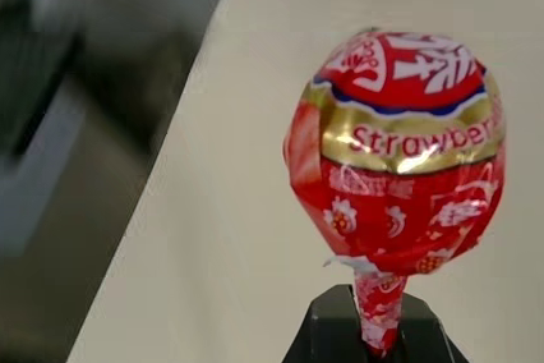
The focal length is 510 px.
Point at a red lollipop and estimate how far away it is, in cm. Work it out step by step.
Pixel: (397, 143)
Edge pixels: (327, 243), (476, 60)
Size in the image = √((476 − 327)² + (243 − 60)²) = 236 px
True size ≈ 3.1 cm
Depth = focal length × true size ÷ size in the image = 510 × 3.1 ÷ 236 = 6.7 cm
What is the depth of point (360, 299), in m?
0.071
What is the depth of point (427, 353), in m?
0.070
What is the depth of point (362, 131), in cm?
6.2
